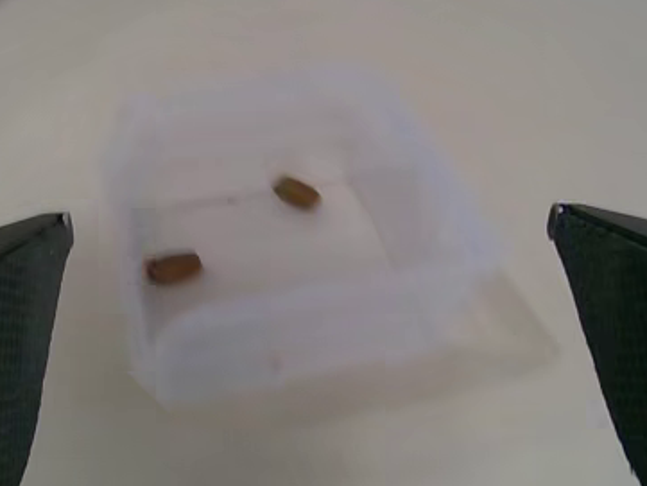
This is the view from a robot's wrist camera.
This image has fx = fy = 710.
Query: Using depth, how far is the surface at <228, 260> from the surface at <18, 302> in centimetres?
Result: 18.1
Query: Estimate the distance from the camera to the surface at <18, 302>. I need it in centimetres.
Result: 8.0
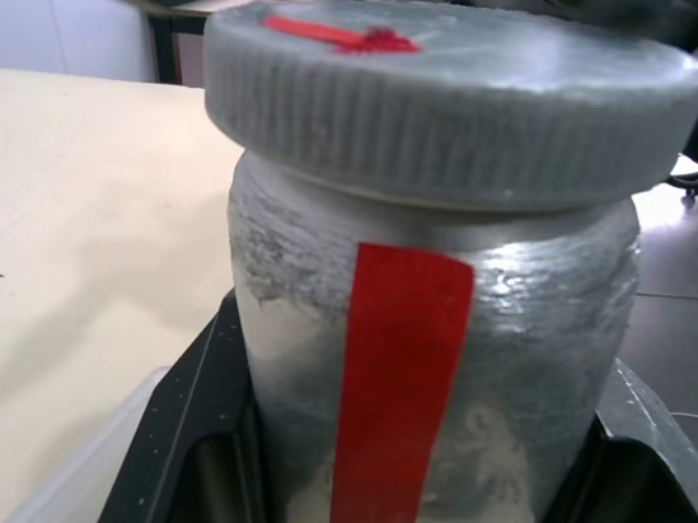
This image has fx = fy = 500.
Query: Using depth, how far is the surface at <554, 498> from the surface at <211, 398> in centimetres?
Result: 4.6
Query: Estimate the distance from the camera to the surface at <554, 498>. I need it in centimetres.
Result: 6.4
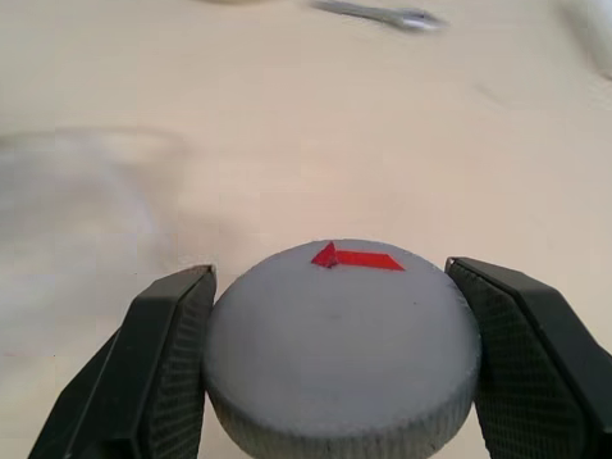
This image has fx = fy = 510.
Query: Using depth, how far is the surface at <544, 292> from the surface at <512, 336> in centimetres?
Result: 0.8
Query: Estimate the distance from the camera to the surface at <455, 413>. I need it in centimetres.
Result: 7.3
